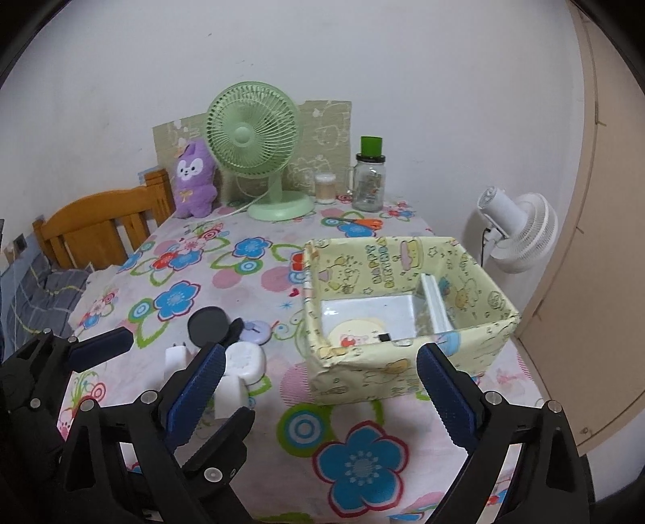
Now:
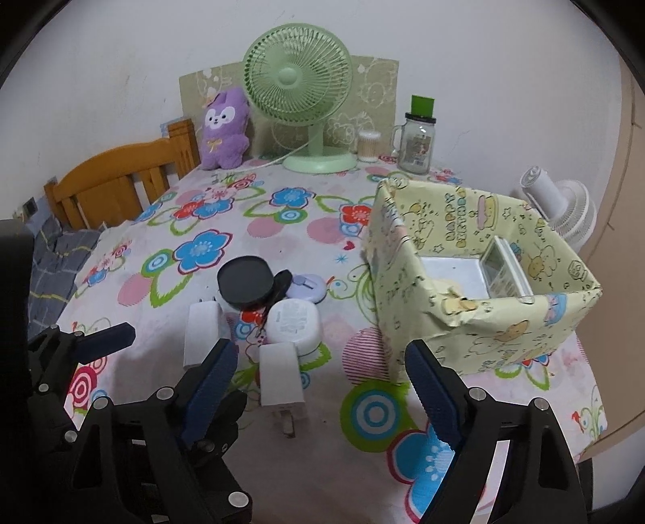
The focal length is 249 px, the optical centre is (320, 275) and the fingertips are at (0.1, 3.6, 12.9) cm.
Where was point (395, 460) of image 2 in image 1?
[319, 464]
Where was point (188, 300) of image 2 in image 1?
[166, 344]
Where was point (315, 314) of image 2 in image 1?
[259, 353]
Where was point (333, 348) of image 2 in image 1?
[274, 378]
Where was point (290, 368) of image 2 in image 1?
[237, 395]
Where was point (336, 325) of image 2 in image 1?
[277, 361]
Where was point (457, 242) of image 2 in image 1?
[385, 284]
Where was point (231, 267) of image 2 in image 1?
[197, 316]
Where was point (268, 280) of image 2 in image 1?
[224, 327]
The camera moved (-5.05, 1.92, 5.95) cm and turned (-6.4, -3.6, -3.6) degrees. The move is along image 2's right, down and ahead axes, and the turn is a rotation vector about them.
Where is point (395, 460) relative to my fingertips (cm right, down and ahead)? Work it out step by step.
Same point in image 1: (319, 464)
Lens distortion: too large to triangulate
Depth by eye ≈ 12.9 cm
Right of the camera ≈ 5.1 cm
Down from the camera ≈ 12.6 cm
Offset = (right, down, depth) - fingertips = (5.1, 12.6, 12.9) - (0.1, 3.6, 12.9) = (5.0, 9.0, 0.0) cm
Would closing now pinch that exact spot? no
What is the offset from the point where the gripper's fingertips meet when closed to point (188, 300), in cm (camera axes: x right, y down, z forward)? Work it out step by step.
Same point in image 1: (166, 344)
Lens distortion: too large to triangulate
Depth by eye ≈ 23.8 cm
Right of the camera ≈ -14.1 cm
Down from the camera ≈ 2.6 cm
Offset = (right, down, depth) - fingertips = (-14.1, 2.6, 23.8) - (0.1, 3.6, 12.9) = (-14.2, -1.0, 10.9) cm
Would closing now pinch that exact spot? no
